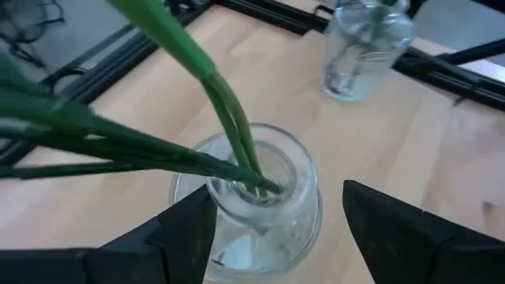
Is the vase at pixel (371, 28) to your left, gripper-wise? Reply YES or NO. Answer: NO.
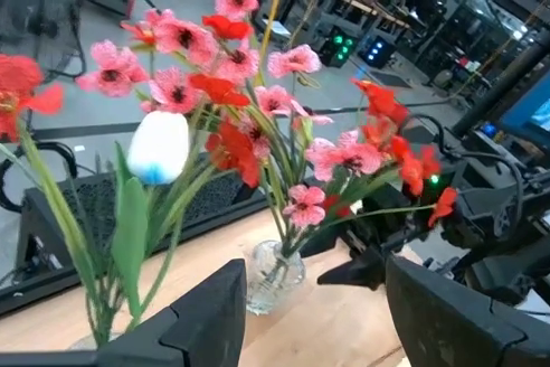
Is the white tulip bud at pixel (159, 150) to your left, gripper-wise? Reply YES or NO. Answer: YES.
